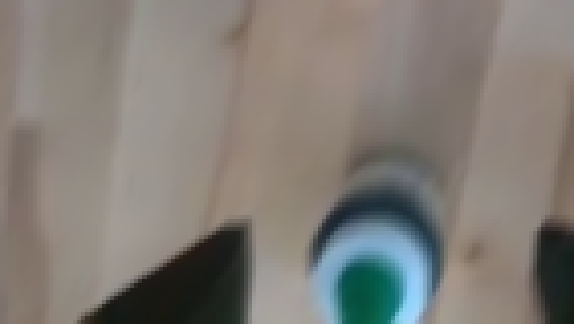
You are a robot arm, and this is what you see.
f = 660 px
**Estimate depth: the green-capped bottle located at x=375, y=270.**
5.8 inches

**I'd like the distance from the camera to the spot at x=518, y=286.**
9.4 inches

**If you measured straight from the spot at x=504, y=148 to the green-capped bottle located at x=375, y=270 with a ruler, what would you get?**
4.2 inches

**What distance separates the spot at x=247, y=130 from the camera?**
9.9 inches

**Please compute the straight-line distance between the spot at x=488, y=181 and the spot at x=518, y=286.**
1.6 inches

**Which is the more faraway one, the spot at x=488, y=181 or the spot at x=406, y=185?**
the spot at x=488, y=181

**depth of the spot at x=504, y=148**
9.2 inches

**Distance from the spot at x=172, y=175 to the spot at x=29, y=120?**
2.5 inches

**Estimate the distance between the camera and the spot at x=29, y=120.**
10.6 inches

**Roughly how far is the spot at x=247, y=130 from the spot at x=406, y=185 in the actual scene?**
3.0 inches

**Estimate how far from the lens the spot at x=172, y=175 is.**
10.3 inches

